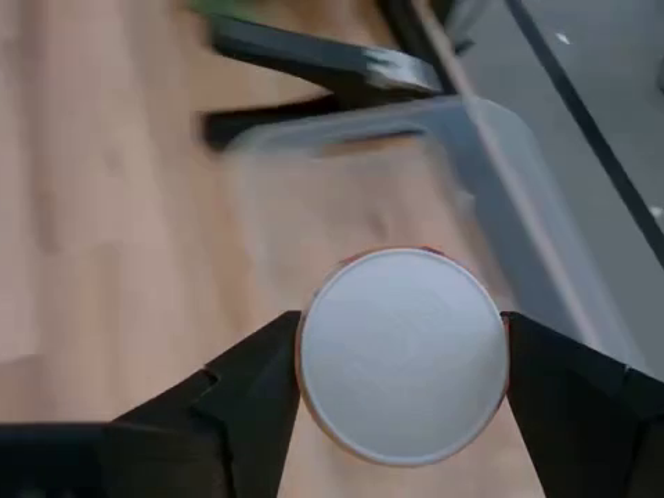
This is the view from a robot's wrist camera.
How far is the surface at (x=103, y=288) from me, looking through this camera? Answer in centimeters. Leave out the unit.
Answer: 24.5
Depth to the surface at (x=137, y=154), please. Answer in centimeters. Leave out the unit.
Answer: 27.7
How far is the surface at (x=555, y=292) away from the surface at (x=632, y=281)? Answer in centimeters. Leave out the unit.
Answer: 109.5
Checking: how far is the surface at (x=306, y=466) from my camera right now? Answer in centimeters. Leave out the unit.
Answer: 21.9
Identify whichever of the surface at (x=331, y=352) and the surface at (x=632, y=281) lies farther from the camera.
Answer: surface at (x=632, y=281)
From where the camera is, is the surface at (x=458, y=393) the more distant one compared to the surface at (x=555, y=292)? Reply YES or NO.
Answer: NO.
